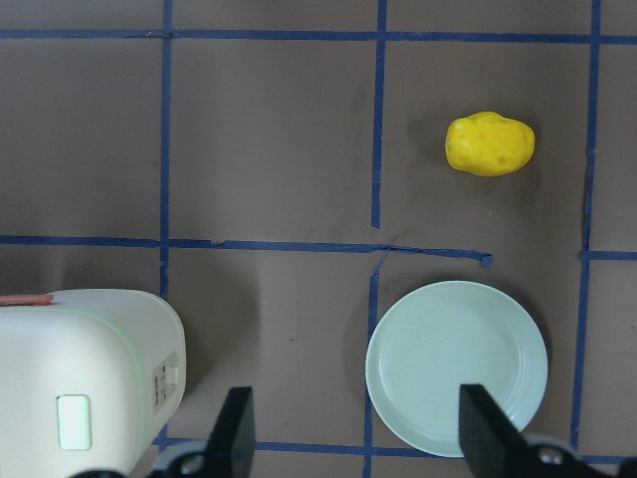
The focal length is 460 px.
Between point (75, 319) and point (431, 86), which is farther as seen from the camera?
point (431, 86)

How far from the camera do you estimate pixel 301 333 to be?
53.6cm

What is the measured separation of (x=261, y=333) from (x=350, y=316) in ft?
0.349

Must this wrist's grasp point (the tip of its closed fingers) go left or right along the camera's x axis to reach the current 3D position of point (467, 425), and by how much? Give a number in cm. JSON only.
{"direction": "right", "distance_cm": 3.1}

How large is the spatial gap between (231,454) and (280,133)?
1.469 ft

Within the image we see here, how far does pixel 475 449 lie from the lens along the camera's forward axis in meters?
0.111

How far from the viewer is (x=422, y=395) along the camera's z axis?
52.3cm

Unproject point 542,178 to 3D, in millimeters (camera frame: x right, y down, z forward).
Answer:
(244, -64, 514)

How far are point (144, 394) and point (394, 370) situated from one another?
0.267 m

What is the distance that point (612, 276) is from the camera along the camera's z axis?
1.697ft

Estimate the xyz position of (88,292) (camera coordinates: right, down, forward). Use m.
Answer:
(-0.252, 0.060, 0.490)

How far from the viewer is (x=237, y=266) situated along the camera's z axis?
1.754 feet

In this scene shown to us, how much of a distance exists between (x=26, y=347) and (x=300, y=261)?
10.80 inches

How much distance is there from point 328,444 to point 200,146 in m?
0.378

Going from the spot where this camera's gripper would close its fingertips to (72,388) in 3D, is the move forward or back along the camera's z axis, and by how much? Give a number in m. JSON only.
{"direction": "forward", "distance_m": 0.200}

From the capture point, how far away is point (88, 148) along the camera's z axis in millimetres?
534

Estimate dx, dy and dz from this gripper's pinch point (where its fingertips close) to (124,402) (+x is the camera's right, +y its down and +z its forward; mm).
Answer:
(-173, 75, 213)

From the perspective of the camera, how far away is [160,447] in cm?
55.0

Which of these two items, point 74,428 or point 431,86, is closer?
point 74,428

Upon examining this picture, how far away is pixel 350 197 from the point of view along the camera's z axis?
525mm

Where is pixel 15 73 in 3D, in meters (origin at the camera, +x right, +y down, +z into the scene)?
(-0.360, -0.190, 0.532)

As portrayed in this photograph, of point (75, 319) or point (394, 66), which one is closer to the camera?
point (75, 319)

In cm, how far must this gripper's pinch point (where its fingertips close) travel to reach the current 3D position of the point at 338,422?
41.1

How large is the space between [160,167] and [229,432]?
46.3cm

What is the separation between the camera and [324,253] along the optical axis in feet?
1.737
